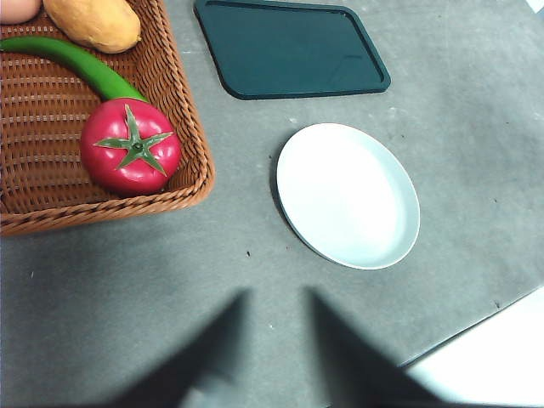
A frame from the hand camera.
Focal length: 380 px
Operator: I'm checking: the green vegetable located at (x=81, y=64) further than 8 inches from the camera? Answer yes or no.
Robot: yes
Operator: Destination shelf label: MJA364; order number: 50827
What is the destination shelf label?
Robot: The destination shelf label is MJA364.
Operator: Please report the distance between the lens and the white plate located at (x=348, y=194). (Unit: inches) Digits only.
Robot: 18.1
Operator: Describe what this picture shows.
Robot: A brown woven basket holding a red tomato, a long green pepper and other food items sits on a grey surface near an empty round white plate and a dark rectangular tray.
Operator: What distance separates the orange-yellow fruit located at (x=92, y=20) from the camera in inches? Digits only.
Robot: 14.2
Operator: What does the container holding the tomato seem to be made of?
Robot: It seems to be made of woven brown wicker or a wicker-like material.
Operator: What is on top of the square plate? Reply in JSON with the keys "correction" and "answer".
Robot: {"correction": "The plate is round, not square.", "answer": "Nothing, the plate is empty."}
